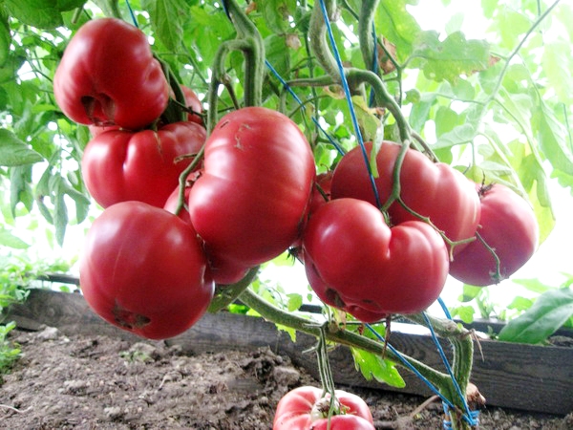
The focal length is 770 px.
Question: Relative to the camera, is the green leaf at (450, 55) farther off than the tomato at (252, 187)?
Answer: yes

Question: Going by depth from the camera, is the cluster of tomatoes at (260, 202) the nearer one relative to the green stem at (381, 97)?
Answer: yes

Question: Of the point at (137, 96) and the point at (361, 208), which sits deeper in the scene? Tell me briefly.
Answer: Looks like the point at (137, 96).

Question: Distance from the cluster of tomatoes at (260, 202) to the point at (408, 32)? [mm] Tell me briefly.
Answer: ~321 mm

